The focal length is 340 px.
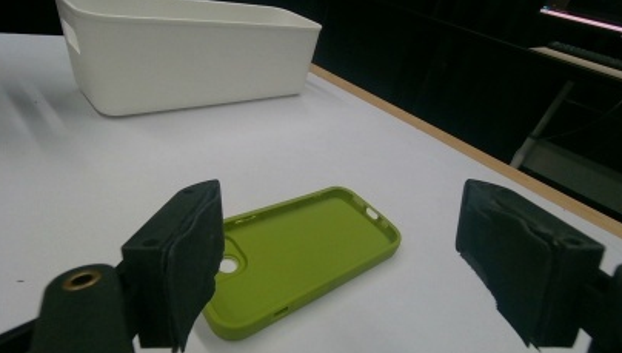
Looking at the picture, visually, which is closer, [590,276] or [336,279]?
[590,276]

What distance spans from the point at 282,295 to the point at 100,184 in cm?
16.1

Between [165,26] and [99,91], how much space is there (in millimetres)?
84

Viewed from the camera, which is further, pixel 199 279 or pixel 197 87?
pixel 197 87

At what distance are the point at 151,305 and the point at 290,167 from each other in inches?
10.29

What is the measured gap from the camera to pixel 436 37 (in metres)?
1.434

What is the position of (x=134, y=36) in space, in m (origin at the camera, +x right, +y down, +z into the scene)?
(-0.152, -0.121, 0.287)

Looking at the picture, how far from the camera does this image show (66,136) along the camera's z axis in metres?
0.284

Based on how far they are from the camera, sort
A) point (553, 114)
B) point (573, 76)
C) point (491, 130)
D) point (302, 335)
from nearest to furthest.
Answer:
point (302, 335) < point (573, 76) < point (553, 114) < point (491, 130)

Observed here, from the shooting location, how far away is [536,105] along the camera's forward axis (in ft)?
5.832

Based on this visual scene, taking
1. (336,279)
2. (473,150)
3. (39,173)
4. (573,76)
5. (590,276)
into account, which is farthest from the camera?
(573,76)

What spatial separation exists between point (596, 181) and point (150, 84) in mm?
1785

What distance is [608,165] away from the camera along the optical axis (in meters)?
1.585

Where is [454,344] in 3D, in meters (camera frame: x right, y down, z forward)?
(0.086, 0.101, 0.199)

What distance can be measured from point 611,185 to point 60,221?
6.113 ft

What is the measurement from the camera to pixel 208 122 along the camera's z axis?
0.357m

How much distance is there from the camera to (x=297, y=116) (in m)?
0.420

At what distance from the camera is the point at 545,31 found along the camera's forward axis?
140.5cm

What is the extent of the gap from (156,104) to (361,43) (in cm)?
146.3

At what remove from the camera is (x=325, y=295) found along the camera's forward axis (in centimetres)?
20.9

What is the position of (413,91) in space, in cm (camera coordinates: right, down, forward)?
(48.1, -39.8, 157.4)

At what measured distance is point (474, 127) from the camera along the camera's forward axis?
6.586ft

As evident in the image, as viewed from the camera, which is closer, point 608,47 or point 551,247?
point 551,247
